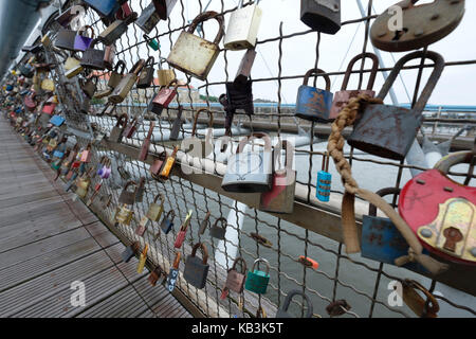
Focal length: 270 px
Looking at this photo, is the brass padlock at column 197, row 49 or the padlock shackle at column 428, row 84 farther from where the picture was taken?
Probably the brass padlock.
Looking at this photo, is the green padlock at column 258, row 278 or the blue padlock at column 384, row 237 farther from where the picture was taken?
Probably the green padlock.
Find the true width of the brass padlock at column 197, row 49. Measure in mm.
Close to 53 mm.
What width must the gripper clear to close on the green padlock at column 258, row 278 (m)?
Probably around 0.033 m.
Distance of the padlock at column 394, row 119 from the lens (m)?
The camera is 0.192 m from the padlock at column 394, row 119.
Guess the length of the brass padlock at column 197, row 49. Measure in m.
I'd put the brass padlock at column 197, row 49 at 0.084 m.
